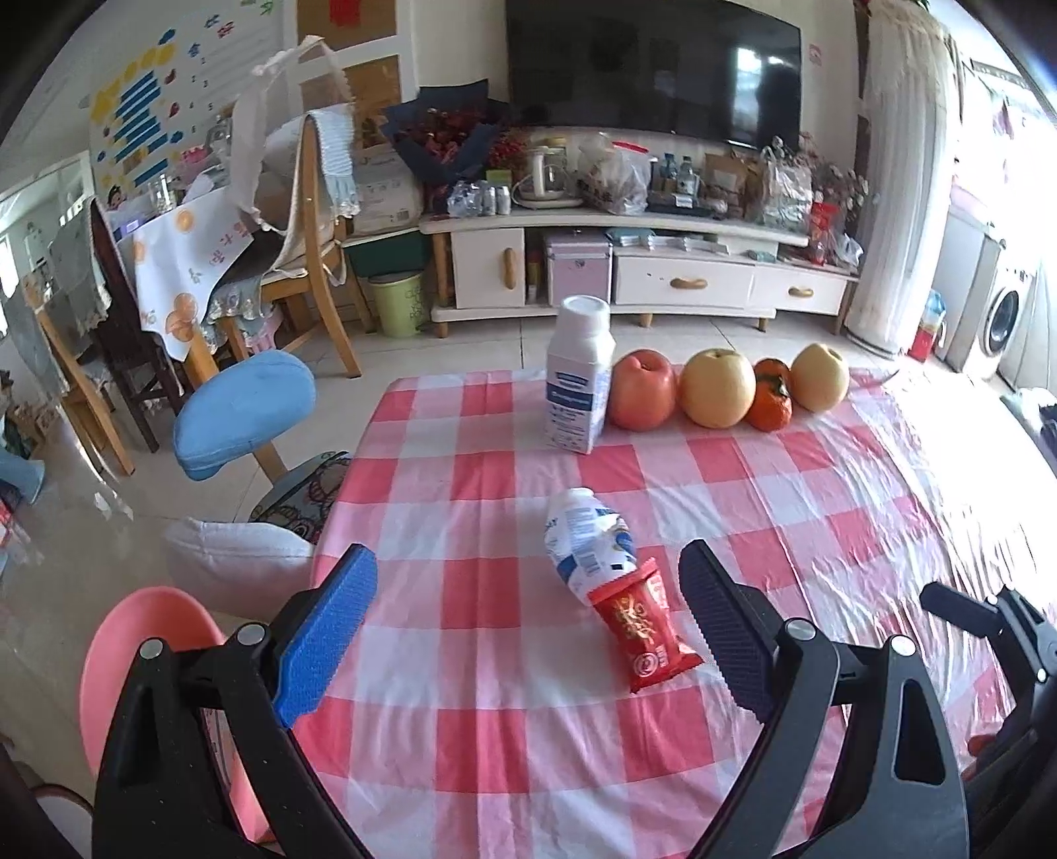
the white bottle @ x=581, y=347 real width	2.0 inches
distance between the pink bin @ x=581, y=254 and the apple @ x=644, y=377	40.5 inches
